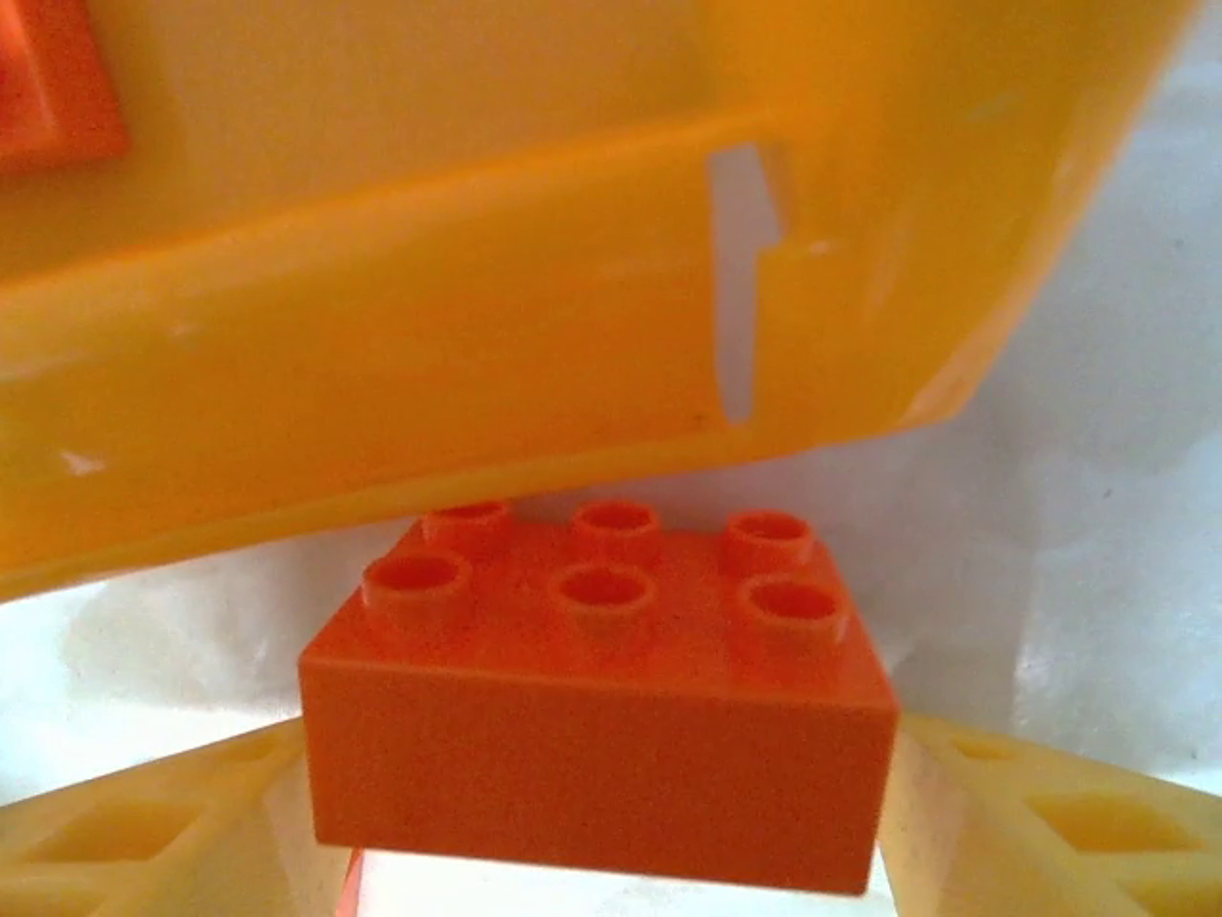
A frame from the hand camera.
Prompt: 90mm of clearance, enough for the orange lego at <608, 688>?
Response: Yes

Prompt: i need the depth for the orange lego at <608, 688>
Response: 58mm

